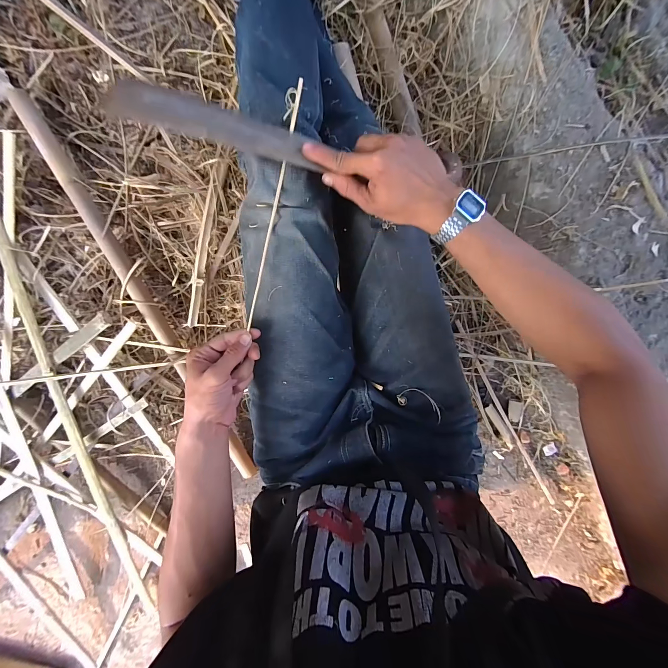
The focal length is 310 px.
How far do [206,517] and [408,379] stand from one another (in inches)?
12.29

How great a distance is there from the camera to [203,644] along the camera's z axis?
259 mm

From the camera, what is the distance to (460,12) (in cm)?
54.4

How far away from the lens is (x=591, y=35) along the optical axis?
763 mm

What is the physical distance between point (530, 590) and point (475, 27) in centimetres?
82.9

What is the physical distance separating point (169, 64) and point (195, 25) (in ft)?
0.273

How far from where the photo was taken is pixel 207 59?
1.914 ft

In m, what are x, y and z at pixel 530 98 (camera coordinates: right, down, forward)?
(0.367, -0.439, 0.571)

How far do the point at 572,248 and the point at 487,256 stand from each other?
43.5 cm

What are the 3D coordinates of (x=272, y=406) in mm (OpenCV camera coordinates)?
(-88, 104, 437)

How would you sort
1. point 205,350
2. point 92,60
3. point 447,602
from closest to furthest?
point 447,602 → point 205,350 → point 92,60

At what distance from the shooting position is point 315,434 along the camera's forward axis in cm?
43.3

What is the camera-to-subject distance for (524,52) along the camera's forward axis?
1.830 ft

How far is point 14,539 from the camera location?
816 mm

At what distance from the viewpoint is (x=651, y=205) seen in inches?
24.14

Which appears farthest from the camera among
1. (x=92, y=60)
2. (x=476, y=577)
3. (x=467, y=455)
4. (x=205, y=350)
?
(x=92, y=60)

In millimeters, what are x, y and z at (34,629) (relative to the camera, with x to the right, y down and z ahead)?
(-893, 881, 916)

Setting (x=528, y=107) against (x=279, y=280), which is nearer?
(x=279, y=280)

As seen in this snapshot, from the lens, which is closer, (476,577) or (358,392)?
(476,577)

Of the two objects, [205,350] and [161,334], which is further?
[161,334]

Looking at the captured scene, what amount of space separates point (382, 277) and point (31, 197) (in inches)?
29.18

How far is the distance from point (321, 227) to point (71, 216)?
603mm

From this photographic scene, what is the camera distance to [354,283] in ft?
1.575
